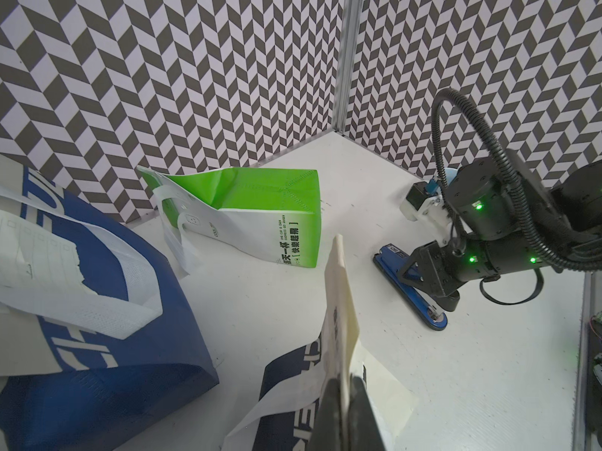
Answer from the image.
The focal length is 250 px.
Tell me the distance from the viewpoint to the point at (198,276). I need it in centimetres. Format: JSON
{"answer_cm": 42.3}
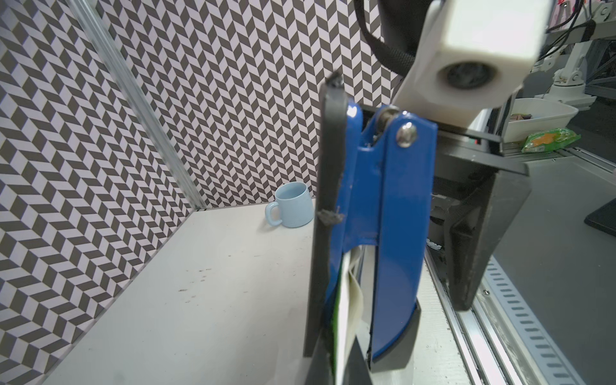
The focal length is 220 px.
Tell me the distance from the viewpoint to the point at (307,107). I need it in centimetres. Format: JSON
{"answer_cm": 62.0}
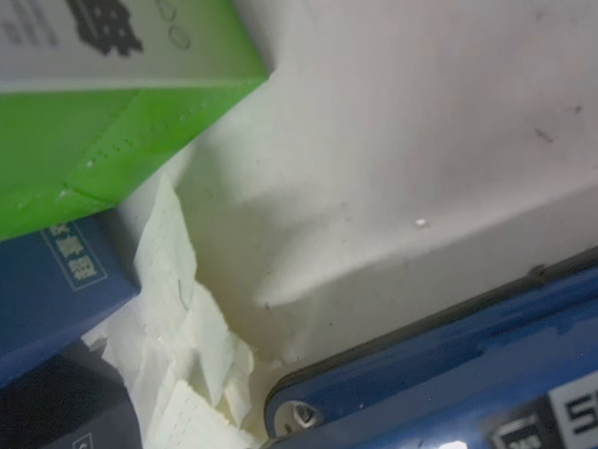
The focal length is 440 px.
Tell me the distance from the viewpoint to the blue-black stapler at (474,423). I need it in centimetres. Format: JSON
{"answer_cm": 8.6}
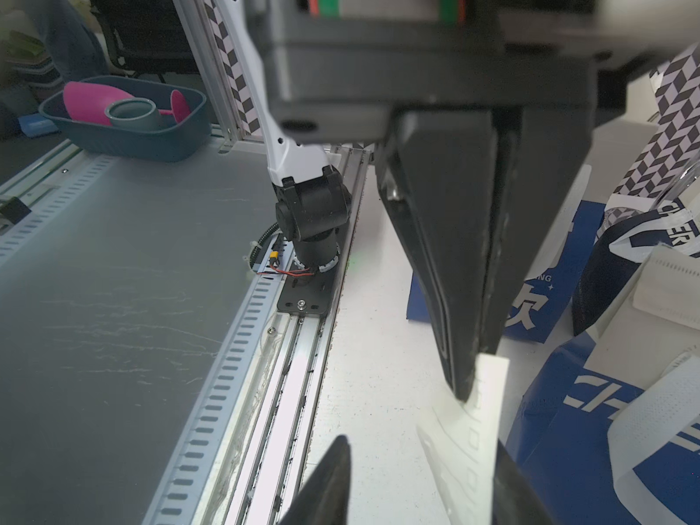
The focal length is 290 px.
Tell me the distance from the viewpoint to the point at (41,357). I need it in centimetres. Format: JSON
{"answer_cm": 39.9}
